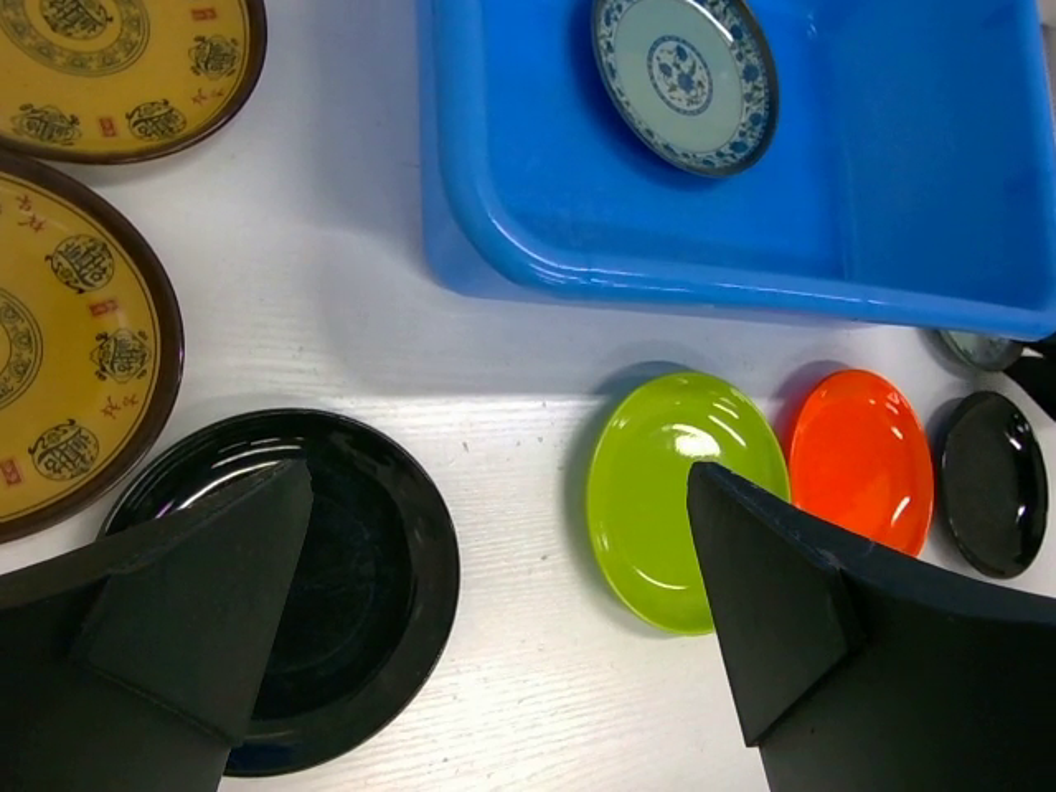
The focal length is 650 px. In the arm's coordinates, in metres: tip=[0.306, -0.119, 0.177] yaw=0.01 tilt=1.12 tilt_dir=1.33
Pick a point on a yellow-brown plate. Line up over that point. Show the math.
Yellow-brown plate: pixel (89, 312)
Where the gripper would land: (361, 497)
Gap right in the image ≈ -0.112 m
Gap up in the image ≈ 0.074 m
Image right, in the arm's axes = (cos(yaw), sin(yaw)) = (cos(0.01), sin(0.01)) = (1.000, 0.010)
Image up, in the arm's axes = (-sin(yaw), cos(yaw)) = (-0.010, 1.000)
Move = gap right × image right + gap up × image up = -0.112 × (1.000, 0.010) + 0.074 × (-0.010, 1.000) = (-0.113, 0.073) m
Goal = tip + move = (0.306, -0.119) + (-0.113, 0.073) = (0.193, -0.046) m
Length of the move = √((-0.113)² + 0.073²) = 0.135 m
Lined up already (within 0.02 m)? 0.135 ≥ 0.02, so no
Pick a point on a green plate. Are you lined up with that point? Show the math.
Green plate: pixel (680, 419)
Where the gripper would land: (361, 497)
Gap right in the image ≈ 0.188 m
Gap up in the image ≈ 0.047 m
Image right, in the arm's axes = (cos(yaw), sin(yaw)) = (cos(0.01), sin(0.01)) = (1.000, 0.010)
Image up, in the arm's axes = (-sin(yaw), cos(yaw)) = (-0.010, 1.000)
Move = gap right × image right + gap up × image up = 0.188 × (1.000, 0.010) + 0.047 × (-0.010, 1.000) = (0.188, 0.049) m
Goal = tip + move = (0.306, -0.119) + (0.188, 0.049) = (0.494, -0.070) m
Length of the move = √(0.188² + 0.049²) = 0.194 m
Lined up (within 0.02 m)? 0.194 ≥ 0.02, so no
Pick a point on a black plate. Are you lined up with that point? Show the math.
Black plate: pixel (368, 617)
Where the gripper would land: (361, 497)
Gap right in the image ≈ 0.006 m
Gap up in the image ≈ -0.054 m
Image right, in the arm's axes = (cos(yaw), sin(yaw)) = (cos(0.01), sin(0.01)) = (1.000, 0.010)
Image up, in the arm's axes = (-sin(yaw), cos(yaw)) = (-0.010, 1.000)
Move = gap right × image right + gap up × image up = 0.006 × (1.000, 0.010) + (-0.054) × (-0.010, 1.000) = (0.007, -0.054) m
Goal = tip + move = (0.306, -0.119) + (0.007, -0.054) = (0.313, -0.173) m
Length of the move = √(0.007² + (-0.054)²) = 0.054 m
Lined up (within 0.02 m)? 0.054 ≥ 0.02, so no
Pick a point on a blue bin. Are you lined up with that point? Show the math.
Blue bin: pixel (896, 205)
Where the gripper would land: (361, 497)
Gap right in the image ≈ 0.356 m
Gap up in the image ≈ 0.202 m
Image right, in the arm's axes = (cos(yaw), sin(yaw)) = (cos(0.01), sin(0.01)) = (1.000, 0.010)
Image up, in the arm's axes = (-sin(yaw), cos(yaw)) = (-0.010, 1.000)
Move = gap right × image right + gap up × image up = 0.356 × (1.000, 0.010) + 0.202 × (-0.010, 1.000) = (0.354, 0.206) m
Goal = tip + move = (0.306, -0.119) + (0.354, 0.206) = (0.660, 0.087) m
Length of the move = √(0.354² + 0.206²) = 0.410 m
Lined up (within 0.02 m)? 0.410 ≥ 0.02, so no
